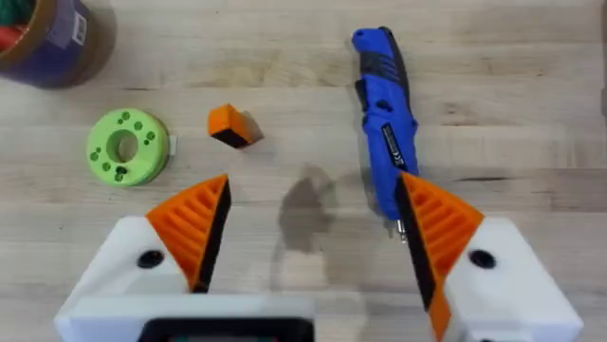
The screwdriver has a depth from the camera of 350 millimeters.
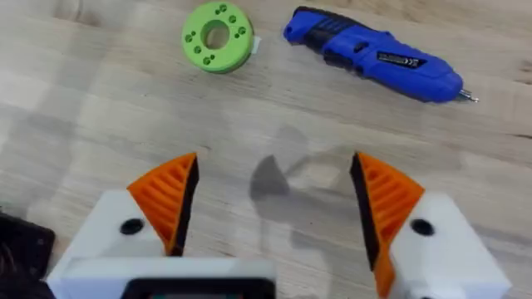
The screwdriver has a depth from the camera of 323 millimeters.
